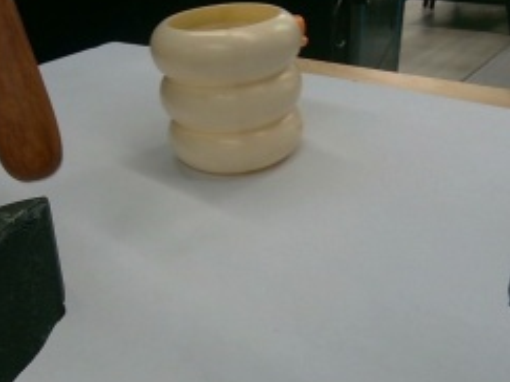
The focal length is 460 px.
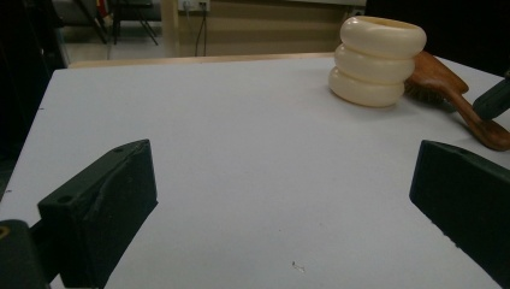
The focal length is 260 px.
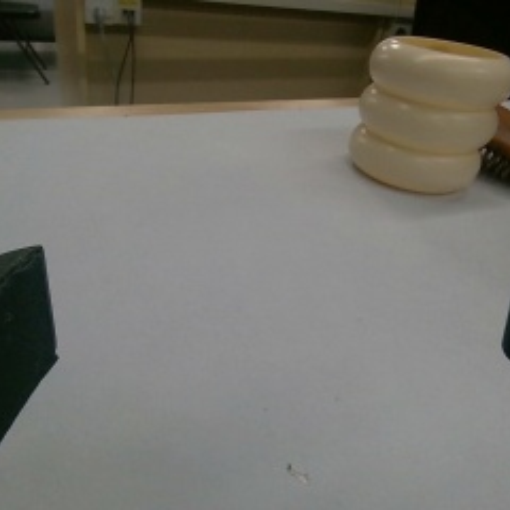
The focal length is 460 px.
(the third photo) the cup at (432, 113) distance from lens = 12.7 inches
